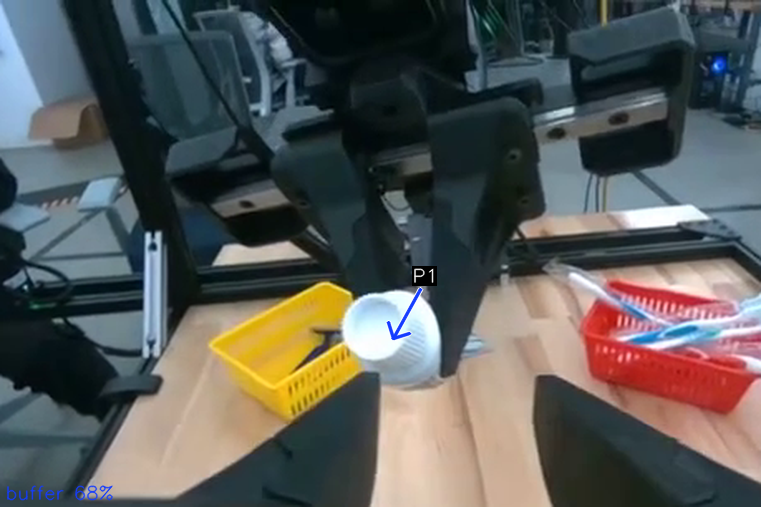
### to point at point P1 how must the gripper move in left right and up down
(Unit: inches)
Left by 0.6 inches, up by 0.3 inches.

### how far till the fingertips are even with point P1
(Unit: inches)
0.4 inches.

